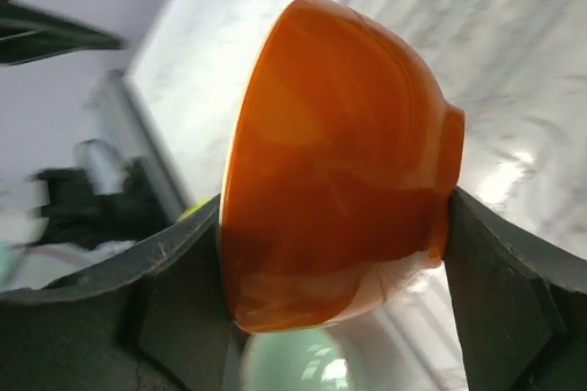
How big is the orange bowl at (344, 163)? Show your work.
Physical size ≈ 8.7 cm
Edges: (314, 324), (370, 20)
Size in pixels = sqrt((370 - 314)^2 + (324 - 20)^2) = 309 px
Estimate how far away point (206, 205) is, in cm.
12.4
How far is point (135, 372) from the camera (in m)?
0.070
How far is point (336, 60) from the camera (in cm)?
11.8
